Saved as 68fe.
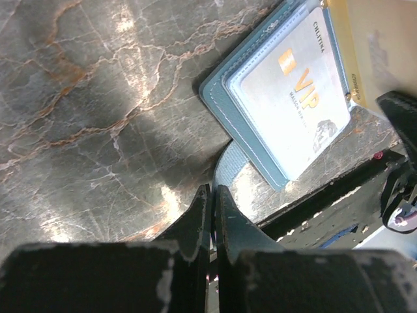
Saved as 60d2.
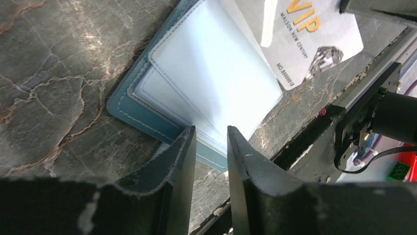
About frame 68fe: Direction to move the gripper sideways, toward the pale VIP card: right.
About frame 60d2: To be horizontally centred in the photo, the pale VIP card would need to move left.
